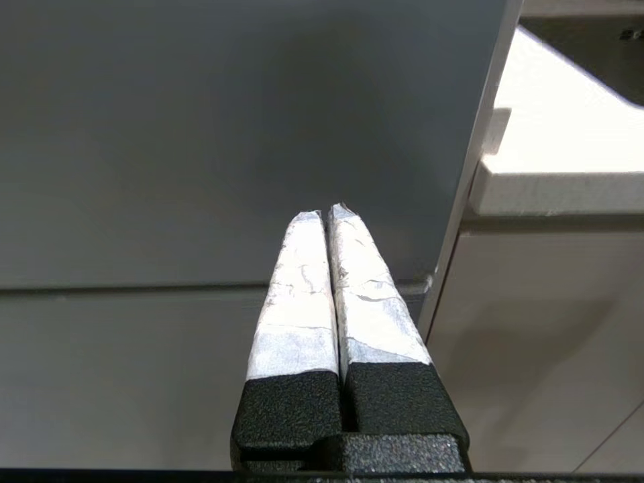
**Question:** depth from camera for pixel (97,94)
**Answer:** 19.3 cm

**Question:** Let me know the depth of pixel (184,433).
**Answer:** 39.3 cm

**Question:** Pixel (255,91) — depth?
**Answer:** 20.2 cm

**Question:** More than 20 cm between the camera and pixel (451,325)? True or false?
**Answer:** true

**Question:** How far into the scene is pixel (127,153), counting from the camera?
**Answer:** 21.3 cm

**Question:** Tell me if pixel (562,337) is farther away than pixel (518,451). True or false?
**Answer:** false

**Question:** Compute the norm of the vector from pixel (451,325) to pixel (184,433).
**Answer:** 27.9 cm

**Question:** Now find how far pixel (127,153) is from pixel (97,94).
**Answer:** 3.1 cm

